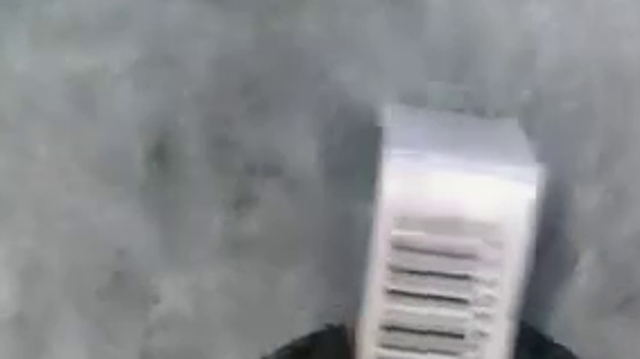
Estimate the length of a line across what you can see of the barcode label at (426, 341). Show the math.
Actual size ≈ 1.1 cm
Edge pixels: (376, 333), (481, 350)
Size in pixels = √((481 − 376)² + (350 − 333)²) = 106 px
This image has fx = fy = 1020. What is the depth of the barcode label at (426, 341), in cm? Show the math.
Depth = focal length × actual size / size in pixels = 1020 × 1.1 / 106 = 10.6 cm
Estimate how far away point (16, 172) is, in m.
0.114
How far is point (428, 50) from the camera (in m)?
0.107
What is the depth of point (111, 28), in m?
0.107
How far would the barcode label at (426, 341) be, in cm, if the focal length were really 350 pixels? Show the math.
Depth = focal length × actual size / size in pixels = 350 × 1.1 / 106 = 3.6 cm
